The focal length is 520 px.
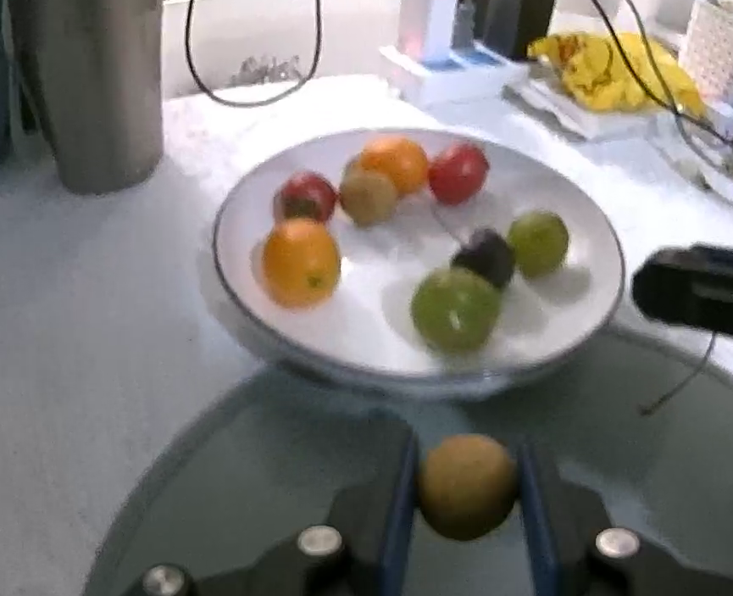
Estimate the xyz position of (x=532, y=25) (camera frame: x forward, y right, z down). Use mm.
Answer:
(364, 126, -224)

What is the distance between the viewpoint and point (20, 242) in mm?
246

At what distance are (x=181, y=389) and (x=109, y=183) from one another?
0.16 meters

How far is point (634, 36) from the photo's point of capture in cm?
37.7

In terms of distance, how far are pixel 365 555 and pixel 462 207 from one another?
0.22 metres

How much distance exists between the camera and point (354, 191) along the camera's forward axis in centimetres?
23.9

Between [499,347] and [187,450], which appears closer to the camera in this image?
[187,450]

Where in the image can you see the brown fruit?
[467, 486]

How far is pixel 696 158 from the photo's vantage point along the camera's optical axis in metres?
0.34

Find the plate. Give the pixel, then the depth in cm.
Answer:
[316,354], 16.2 cm

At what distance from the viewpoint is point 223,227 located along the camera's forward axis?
212 mm

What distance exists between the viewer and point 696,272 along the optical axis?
12.0 cm

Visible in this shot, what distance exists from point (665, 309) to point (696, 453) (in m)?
0.09

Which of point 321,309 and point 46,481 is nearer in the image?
point 46,481

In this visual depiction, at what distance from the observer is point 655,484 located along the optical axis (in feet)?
0.53

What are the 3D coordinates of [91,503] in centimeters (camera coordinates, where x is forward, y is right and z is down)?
(15.3, -9.9, 6.9)

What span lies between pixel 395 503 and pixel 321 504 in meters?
0.08

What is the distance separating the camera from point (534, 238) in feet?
0.71

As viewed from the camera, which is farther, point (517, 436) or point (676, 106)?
point (676, 106)
